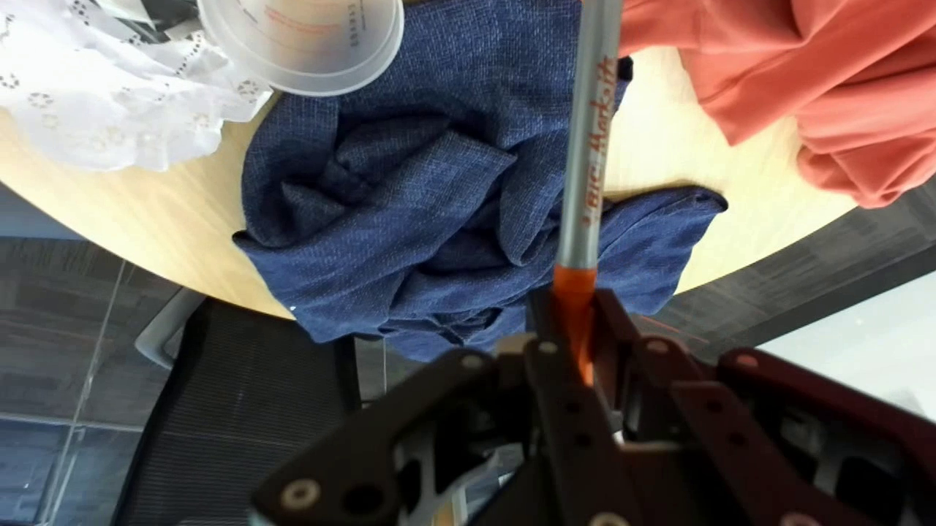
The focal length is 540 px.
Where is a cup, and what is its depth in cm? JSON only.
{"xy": [308, 43], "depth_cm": 29.6}
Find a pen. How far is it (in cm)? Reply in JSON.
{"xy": [588, 154], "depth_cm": 14.3}
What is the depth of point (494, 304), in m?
0.613
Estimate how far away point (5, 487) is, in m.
3.064
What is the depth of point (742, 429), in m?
0.091
